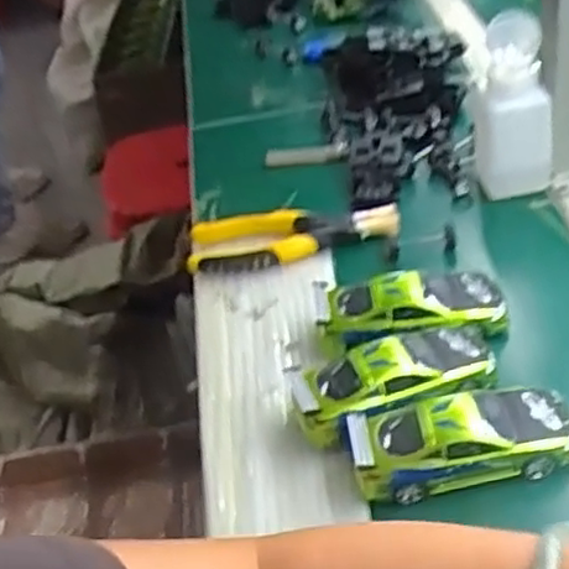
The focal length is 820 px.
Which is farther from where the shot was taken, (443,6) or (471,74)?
(443,6)

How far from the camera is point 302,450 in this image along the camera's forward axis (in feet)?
1.655

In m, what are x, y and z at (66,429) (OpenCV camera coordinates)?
(-0.231, 0.156, 0.896)

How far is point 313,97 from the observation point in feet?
2.838

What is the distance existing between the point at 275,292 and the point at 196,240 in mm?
96

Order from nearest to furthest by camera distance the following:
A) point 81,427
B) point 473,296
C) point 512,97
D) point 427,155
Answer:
point 473,296, point 512,97, point 427,155, point 81,427

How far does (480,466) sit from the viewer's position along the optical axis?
1.468 ft

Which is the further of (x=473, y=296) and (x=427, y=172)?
(x=427, y=172)

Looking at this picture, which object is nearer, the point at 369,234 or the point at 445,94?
the point at 369,234

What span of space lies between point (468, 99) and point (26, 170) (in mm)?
1905

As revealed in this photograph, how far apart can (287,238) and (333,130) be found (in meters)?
0.166

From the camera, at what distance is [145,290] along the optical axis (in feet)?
3.257

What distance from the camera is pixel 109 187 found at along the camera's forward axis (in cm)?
148.2

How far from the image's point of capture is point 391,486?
44.8 cm

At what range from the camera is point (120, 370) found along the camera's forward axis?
925 millimetres

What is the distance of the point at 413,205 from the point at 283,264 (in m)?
0.151

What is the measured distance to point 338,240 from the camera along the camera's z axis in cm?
67.2

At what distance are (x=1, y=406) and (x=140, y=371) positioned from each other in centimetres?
15.2

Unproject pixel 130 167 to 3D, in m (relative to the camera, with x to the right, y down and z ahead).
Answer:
(-0.256, -0.193, 1.464)

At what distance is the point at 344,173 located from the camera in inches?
28.96

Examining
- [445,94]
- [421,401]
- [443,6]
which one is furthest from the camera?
[443,6]

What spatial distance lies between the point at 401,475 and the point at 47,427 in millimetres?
567

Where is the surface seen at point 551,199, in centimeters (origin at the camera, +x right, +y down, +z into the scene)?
(22.1, -7.1, 66.9)
